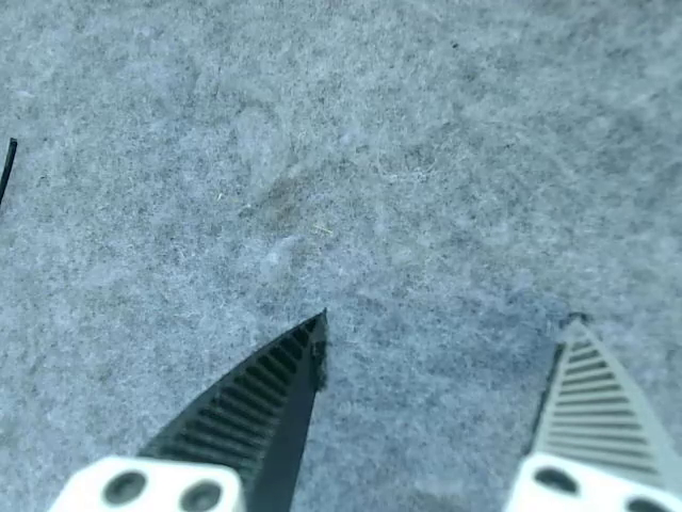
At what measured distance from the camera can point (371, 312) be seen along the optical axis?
0.137 metres

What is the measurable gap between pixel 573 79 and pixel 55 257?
0.178 meters

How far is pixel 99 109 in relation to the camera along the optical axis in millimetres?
175

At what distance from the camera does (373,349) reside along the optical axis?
5.34 inches

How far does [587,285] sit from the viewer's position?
4.70 inches

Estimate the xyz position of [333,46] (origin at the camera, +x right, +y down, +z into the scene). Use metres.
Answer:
(-0.002, -0.063, 0.146)

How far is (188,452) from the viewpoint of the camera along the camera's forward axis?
8.1 centimetres

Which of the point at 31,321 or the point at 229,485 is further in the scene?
the point at 31,321

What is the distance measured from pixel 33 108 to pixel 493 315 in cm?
18.4

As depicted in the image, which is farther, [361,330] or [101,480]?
[361,330]

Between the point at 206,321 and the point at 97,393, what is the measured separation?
50 mm

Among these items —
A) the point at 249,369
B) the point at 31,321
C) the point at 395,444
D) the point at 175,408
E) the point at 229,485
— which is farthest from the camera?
the point at 31,321

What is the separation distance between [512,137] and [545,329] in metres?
0.050

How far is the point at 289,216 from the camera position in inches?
5.78

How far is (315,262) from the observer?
0.143 meters

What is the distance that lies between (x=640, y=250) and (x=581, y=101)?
4.0 cm

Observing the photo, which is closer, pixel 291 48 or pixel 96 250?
pixel 291 48

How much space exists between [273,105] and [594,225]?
0.098 metres

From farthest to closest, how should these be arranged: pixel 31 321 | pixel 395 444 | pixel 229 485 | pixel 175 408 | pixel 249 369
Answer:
pixel 31 321, pixel 175 408, pixel 395 444, pixel 249 369, pixel 229 485

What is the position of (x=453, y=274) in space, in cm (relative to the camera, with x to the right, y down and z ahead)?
(3.1, 0.5, 13.0)

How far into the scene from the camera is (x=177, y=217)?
16.0cm

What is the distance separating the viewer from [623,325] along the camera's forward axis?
0.116m

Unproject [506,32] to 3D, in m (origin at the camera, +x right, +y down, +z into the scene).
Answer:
(0.045, -0.060, 0.130)
